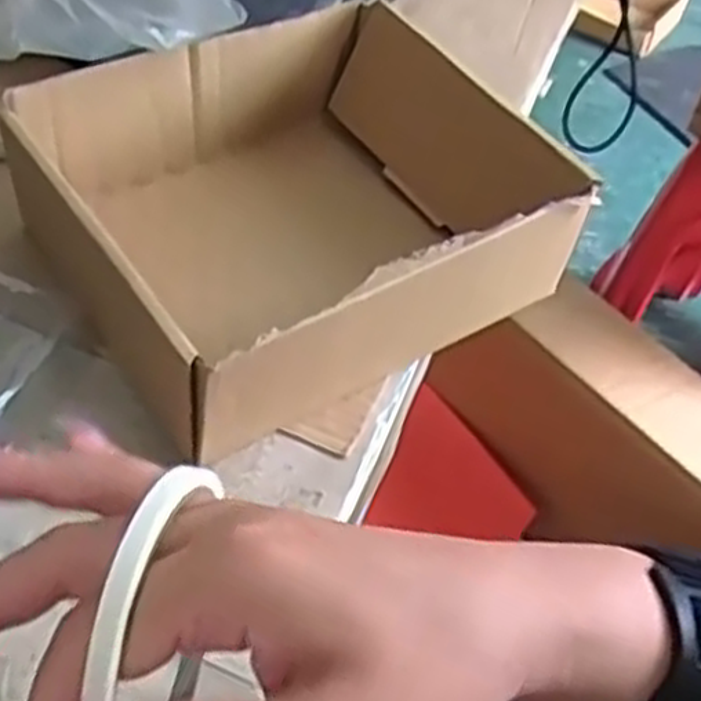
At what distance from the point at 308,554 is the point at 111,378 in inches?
8.62

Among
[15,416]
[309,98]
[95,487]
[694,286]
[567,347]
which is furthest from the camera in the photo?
[694,286]

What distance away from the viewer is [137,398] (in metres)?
0.427

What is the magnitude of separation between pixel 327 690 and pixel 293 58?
1.225ft

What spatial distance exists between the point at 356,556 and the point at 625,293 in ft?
3.287

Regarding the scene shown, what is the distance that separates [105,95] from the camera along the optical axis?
0.469 metres

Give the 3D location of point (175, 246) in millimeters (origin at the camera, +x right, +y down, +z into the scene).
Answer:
(-88, -52, 497)

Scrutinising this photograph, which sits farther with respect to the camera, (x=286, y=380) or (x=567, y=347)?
(x=567, y=347)

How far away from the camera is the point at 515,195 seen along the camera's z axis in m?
0.478

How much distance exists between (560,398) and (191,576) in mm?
810

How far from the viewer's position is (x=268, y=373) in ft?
1.363

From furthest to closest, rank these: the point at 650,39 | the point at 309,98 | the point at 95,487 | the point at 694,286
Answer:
the point at 650,39, the point at 694,286, the point at 309,98, the point at 95,487

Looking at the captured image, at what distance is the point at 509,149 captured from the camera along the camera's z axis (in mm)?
476

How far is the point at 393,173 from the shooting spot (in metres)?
0.526

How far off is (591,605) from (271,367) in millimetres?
186

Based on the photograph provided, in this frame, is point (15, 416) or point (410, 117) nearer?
point (15, 416)

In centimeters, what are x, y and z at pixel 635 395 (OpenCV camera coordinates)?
(29.2, 4.6, 105.3)

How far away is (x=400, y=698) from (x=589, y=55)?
6.226 ft

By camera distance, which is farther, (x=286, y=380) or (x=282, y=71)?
(x=282, y=71)

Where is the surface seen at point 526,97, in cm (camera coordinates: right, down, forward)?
(11.0, -15.9, 63.3)

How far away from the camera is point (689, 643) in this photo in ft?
0.886

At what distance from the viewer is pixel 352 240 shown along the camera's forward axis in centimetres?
51.6

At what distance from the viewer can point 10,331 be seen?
0.441 metres
